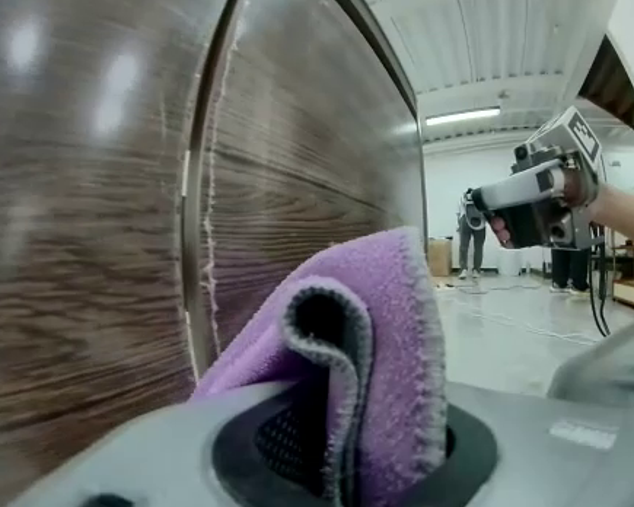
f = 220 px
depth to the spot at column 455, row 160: 3.84 meters
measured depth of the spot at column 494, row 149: 3.31 meters
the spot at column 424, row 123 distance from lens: 3.53 meters
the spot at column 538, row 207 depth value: 0.17 meters
